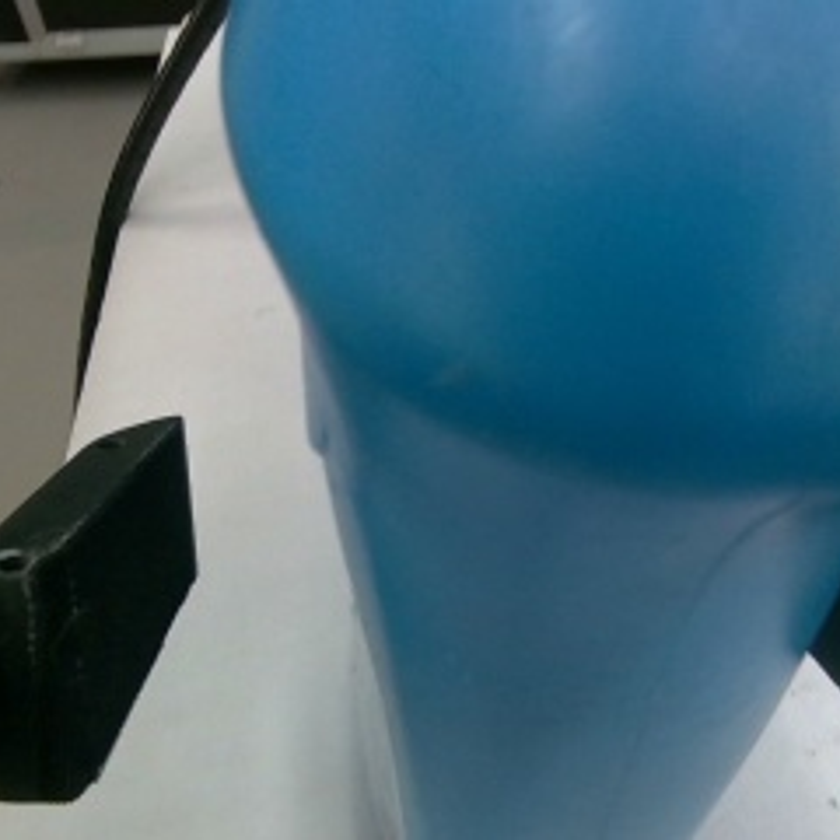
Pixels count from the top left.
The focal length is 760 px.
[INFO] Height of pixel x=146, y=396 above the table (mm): 0
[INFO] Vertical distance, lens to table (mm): 178
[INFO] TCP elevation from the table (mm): 90
